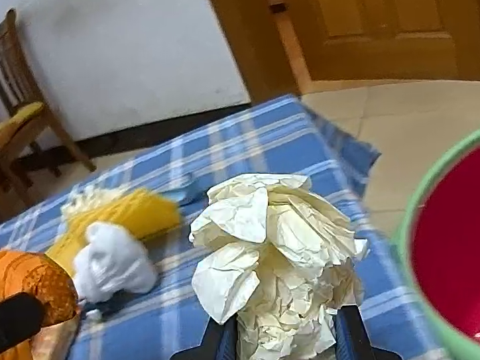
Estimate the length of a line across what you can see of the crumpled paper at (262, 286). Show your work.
Physical size ≈ 5.0 cm
Endpoints: (192, 286), (360, 286)
Apparent size = 360 - 192 = 168 px
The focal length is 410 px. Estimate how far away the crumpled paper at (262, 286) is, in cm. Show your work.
Depth = focal length * physical size / apparent size = 410 * 5.0 / 168 = 12.2 cm
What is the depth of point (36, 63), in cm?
163.8
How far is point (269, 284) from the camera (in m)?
0.11
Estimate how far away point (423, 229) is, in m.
0.33
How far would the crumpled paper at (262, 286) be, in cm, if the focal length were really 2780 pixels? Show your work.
Depth = focal length * physical size / apparent size = 2780 * 5.0 / 168 = 82.7 cm
